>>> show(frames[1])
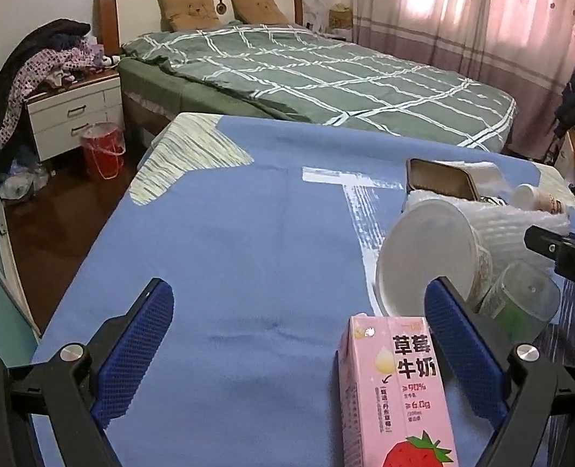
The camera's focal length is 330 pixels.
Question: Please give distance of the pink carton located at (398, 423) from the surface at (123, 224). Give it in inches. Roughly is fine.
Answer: 11

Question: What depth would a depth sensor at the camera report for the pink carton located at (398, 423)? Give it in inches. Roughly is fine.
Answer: 5

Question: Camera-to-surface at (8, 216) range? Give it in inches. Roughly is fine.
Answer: 51

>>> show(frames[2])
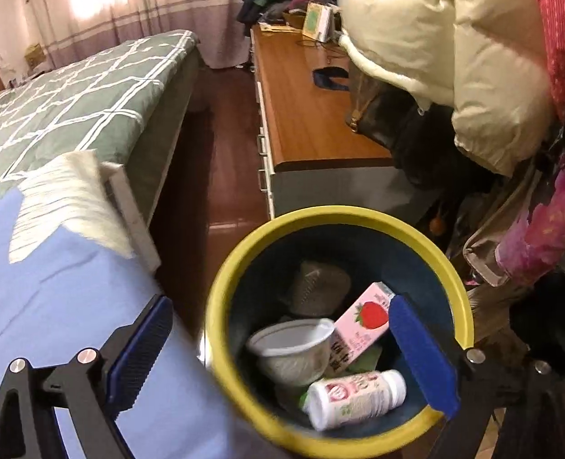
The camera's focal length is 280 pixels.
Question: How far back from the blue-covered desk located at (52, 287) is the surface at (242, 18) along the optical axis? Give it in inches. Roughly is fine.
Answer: 60

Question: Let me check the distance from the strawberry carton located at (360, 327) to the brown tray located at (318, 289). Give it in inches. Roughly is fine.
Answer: 3

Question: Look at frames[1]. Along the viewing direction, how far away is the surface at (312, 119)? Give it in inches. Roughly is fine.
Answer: 39

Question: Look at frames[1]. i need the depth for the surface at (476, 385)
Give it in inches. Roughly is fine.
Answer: 3

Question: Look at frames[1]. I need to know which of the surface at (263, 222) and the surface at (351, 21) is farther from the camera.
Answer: surface at (351, 21)

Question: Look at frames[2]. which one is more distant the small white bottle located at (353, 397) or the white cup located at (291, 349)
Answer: white cup

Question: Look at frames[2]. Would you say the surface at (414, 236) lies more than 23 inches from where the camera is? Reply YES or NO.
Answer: NO

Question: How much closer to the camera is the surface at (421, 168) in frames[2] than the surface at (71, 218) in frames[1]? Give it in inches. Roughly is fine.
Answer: 40

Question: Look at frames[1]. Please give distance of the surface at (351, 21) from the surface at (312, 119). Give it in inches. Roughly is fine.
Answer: 110

